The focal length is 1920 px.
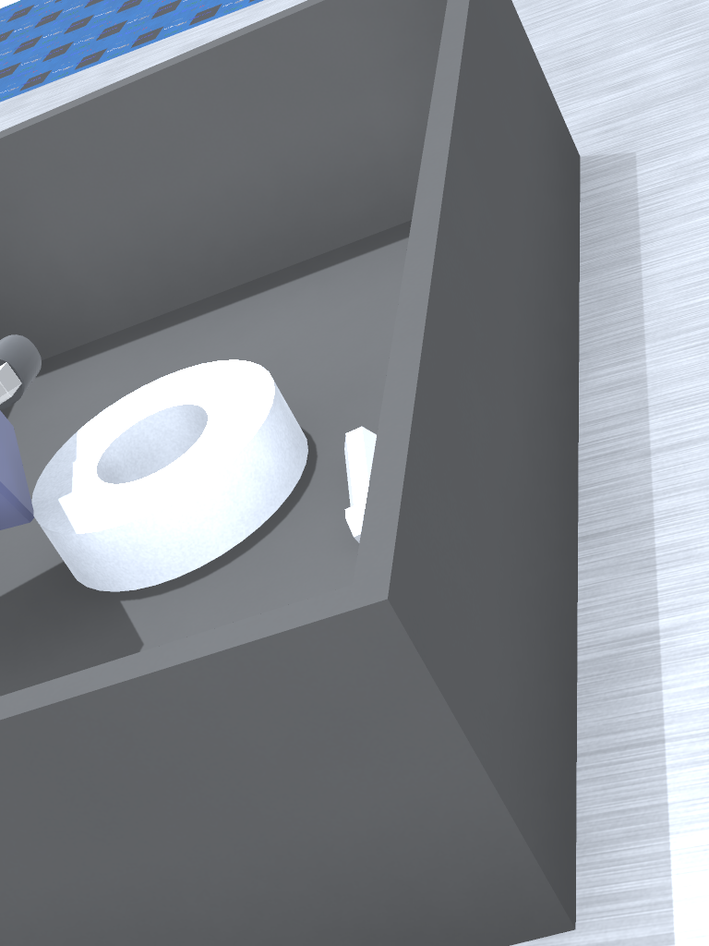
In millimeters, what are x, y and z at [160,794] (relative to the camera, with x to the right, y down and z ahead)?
(-32, 52, 313)

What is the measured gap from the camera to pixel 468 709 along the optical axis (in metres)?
0.305

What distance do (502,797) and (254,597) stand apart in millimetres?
148

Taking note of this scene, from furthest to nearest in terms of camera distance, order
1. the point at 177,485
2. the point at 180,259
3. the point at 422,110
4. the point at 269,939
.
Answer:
the point at 180,259
the point at 422,110
the point at 177,485
the point at 269,939

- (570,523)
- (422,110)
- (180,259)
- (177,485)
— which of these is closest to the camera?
(570,523)

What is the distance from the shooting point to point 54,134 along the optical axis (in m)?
0.573

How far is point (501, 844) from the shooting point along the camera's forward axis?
31.2 cm

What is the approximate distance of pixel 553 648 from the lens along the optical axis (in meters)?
0.365

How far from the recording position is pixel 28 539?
52.0 cm

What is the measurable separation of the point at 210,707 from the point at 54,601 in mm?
192

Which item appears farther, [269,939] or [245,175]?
[245,175]

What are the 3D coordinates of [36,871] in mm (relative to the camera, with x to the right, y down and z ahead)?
(-54, 68, 326)

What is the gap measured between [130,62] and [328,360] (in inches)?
14.98

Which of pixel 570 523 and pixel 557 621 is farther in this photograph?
pixel 570 523

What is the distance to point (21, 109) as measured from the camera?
0.880m

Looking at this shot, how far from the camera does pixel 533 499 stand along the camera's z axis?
386mm

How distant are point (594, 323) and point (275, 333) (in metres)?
0.111

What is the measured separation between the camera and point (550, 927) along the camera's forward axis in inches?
12.66

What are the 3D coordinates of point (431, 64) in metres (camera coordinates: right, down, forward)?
(0.022, -0.116, 0.548)

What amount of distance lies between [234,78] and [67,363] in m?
0.109

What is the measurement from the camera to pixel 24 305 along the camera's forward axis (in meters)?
0.607

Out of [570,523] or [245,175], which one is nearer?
[570,523]

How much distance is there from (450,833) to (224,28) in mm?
589
